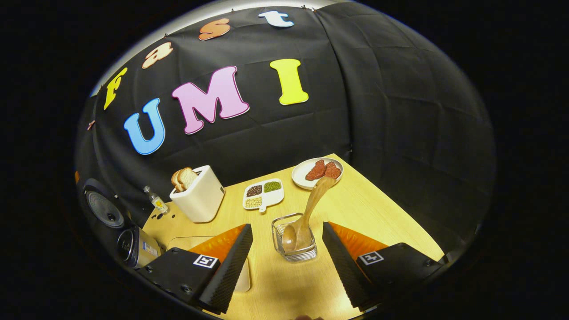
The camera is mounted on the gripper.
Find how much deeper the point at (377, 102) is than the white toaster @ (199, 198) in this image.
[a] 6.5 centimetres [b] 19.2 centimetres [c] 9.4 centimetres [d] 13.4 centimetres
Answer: [b] 19.2 centimetres
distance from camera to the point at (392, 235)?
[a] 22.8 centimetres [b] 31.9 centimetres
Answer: [a] 22.8 centimetres
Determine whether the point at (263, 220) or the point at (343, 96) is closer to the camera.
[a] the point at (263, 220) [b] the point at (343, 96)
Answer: [a] the point at (263, 220)
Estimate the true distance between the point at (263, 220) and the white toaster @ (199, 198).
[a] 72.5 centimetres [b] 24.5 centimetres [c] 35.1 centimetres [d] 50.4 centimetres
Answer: [b] 24.5 centimetres
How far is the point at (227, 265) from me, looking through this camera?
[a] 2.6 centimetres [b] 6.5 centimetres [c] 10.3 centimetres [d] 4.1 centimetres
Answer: [b] 6.5 centimetres
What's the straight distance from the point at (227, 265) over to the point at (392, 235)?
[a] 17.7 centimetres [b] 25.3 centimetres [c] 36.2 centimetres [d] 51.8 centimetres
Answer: [c] 36.2 centimetres
